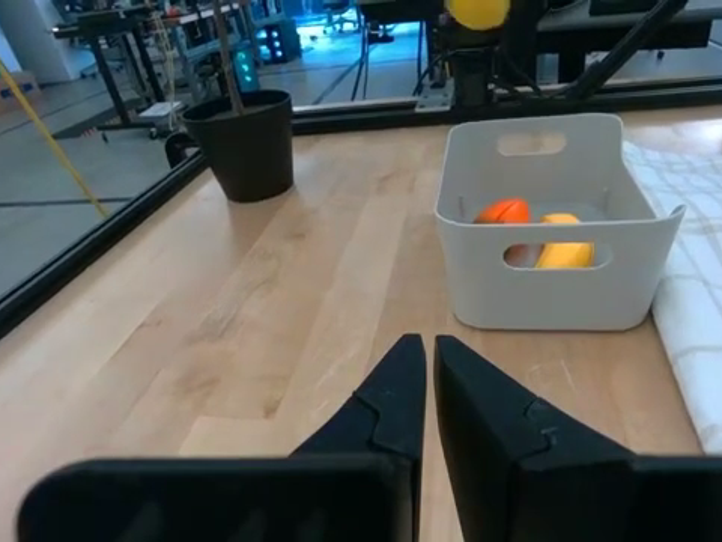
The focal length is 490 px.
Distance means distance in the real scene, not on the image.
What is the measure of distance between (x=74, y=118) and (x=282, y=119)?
4832 millimetres

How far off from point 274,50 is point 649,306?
199.72 inches

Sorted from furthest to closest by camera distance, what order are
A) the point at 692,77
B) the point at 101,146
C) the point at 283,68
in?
the point at 283,68
the point at 101,146
the point at 692,77

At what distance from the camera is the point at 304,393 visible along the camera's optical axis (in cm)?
29.6

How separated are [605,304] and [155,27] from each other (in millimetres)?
4331

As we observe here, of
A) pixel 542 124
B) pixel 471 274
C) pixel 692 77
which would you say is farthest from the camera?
pixel 692 77

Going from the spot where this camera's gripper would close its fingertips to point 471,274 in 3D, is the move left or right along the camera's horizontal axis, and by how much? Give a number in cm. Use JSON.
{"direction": "right", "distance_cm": 5.1}

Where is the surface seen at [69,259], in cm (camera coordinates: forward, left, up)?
(47.7, 27.7, 1.1)

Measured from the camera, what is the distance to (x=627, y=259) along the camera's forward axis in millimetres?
263

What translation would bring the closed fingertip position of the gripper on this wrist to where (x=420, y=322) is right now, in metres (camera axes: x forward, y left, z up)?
(0.227, -0.025, -0.016)

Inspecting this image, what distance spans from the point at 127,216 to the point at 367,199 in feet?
0.89

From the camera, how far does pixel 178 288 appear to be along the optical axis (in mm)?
426

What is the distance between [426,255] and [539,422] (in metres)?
0.35

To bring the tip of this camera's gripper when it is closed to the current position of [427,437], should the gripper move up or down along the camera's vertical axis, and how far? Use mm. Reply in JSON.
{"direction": "down", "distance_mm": 67}

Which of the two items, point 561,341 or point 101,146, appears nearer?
point 561,341

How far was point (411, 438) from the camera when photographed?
6.2 centimetres

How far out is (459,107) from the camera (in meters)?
0.70

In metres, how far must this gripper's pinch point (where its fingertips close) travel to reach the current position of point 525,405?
0.04

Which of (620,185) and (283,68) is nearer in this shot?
(620,185)

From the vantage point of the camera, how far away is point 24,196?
3.38 m

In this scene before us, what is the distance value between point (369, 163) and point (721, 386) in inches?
18.28

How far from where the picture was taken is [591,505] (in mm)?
41

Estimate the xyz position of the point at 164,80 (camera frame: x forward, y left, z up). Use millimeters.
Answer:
(4240, 1667, 1622)

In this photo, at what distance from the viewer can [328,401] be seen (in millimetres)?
288

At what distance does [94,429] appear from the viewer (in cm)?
29.9

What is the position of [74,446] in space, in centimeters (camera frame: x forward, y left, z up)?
(29.0, 16.7, -10.2)

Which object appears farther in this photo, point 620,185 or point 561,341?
point 620,185
